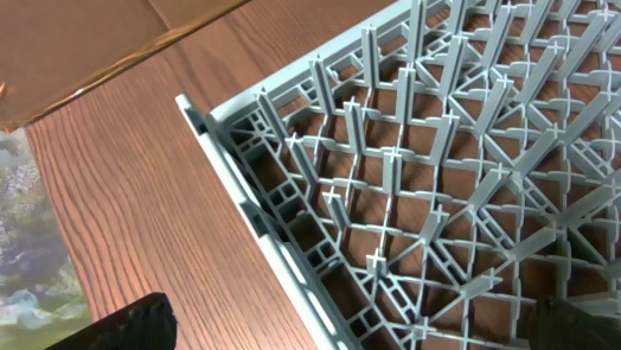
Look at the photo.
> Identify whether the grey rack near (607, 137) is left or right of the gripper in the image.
right
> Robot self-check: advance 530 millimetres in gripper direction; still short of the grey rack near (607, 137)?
No.
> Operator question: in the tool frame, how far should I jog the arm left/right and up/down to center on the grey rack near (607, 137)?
240 millimetres right; 46 millimetres down.
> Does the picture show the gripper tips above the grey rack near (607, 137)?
No.
